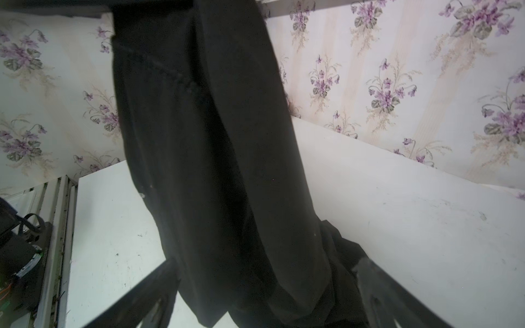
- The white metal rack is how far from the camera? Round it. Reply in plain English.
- From where the picture was taken, the white metal rack is about 19 inches away.
